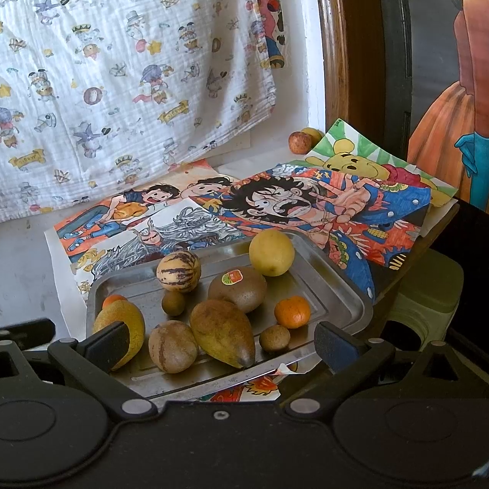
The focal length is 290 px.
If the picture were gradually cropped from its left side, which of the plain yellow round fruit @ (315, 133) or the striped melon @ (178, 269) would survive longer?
the plain yellow round fruit
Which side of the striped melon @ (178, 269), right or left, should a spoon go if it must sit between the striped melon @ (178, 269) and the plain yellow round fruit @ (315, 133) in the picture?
right
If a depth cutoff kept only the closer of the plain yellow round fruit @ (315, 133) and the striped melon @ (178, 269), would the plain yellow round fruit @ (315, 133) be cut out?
yes
